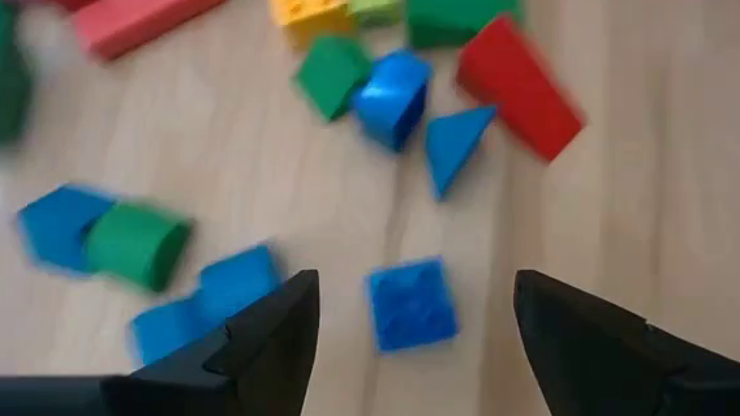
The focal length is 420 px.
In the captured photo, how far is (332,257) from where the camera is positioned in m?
0.192

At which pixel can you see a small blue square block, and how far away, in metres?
[412, 303], 0.170 metres

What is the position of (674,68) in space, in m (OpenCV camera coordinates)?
(0.150, -0.069, 0.207)

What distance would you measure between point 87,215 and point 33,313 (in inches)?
2.11

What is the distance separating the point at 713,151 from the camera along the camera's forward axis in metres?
0.196

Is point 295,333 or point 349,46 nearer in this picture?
point 295,333

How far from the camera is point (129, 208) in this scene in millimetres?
189

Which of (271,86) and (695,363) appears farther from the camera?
(271,86)

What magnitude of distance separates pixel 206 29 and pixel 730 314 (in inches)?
11.18

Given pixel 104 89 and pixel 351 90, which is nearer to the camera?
pixel 351 90

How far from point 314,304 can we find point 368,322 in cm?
9.2

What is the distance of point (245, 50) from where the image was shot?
0.221m

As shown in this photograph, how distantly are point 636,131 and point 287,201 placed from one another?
170 mm

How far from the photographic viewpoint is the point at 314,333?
0.098 m

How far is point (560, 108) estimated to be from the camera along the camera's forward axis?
197 millimetres

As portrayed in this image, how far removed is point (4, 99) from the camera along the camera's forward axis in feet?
0.668

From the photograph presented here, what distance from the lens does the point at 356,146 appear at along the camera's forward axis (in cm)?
20.5

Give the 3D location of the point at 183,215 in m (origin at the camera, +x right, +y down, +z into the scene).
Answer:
(-0.089, 0.004, 0.201)
